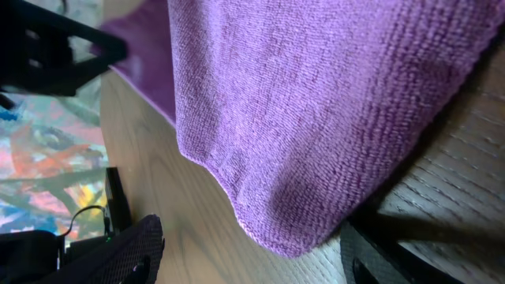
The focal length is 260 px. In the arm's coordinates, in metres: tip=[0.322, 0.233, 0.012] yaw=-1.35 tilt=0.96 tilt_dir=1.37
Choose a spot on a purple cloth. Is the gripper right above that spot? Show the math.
Purple cloth: pixel (316, 81)
Going straight down, the gripper lands at: (274, 226)
Gap right in the picture ≈ 0.008 m
Gap up in the picture ≈ 0.058 m
Picture right, in the arm's axes = (cos(yaw), sin(yaw)) = (cos(-1.35), sin(-1.35)) = (0.219, -0.976)
Picture up, in the arm's axes = (-sin(yaw), cos(yaw)) = (0.976, 0.219)
Move = gap right · picture right + gap up · picture up = 0.008 · (0.219, -0.976) + 0.058 · (0.976, 0.219) = (0.058, 0.005) m
New position = tip + move = (0.322, 0.233) + (0.058, 0.005) = (0.380, 0.238) m
Distance to move = √(0.058² + 0.005²) = 0.058 m
Lined up (within 0.02 m)? 0.058 ≥ 0.02, so no
